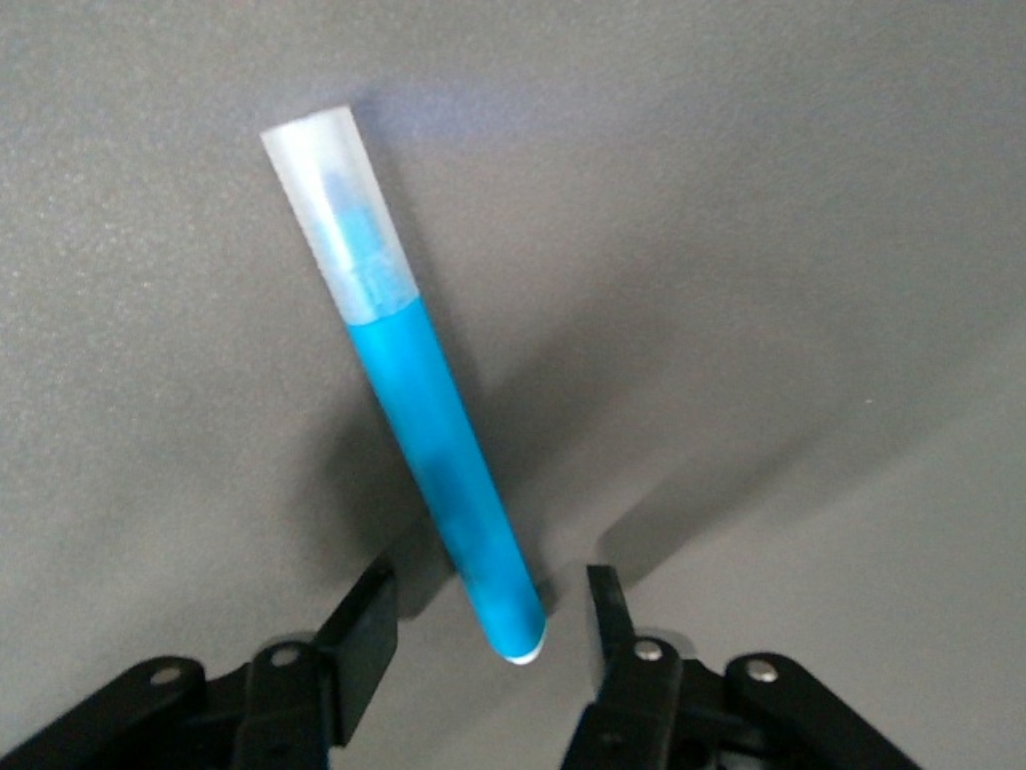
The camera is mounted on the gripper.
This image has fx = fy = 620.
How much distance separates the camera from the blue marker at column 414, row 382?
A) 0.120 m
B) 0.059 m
A
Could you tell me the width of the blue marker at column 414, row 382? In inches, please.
0.6 in
